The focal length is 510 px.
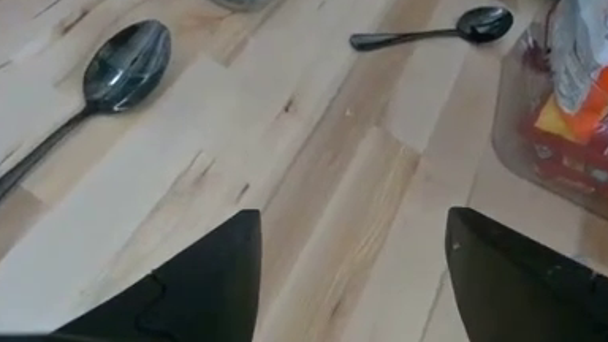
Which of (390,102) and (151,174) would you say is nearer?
(151,174)

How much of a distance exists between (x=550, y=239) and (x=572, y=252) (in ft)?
0.063

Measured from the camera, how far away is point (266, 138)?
0.350 meters

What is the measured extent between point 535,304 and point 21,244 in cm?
27.0

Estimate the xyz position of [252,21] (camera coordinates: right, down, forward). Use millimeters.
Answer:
(-40, -118, 399)

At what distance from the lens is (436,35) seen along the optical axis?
0.455 meters

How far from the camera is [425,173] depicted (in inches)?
14.79

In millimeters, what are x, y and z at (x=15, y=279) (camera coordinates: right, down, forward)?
(-146, 55, 264)

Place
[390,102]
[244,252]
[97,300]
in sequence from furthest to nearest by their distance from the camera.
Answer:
[390,102] > [97,300] > [244,252]

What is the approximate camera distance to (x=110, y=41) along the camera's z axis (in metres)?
0.326

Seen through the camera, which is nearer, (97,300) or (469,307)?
(469,307)

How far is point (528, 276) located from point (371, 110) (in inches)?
12.69

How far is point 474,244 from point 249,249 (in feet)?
0.130

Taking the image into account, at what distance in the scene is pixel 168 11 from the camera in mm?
379

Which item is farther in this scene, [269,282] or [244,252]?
[269,282]

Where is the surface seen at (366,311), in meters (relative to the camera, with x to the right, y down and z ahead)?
(0.038, 0.083, 0.311)

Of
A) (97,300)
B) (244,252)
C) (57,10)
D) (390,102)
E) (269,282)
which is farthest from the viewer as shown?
(390,102)

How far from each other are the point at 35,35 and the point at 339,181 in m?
0.223

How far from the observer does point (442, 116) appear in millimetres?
410

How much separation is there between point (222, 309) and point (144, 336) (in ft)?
0.058

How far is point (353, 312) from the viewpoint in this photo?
0.308m

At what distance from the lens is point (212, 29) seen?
0.383 meters

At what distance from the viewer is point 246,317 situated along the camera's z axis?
0.296 feet
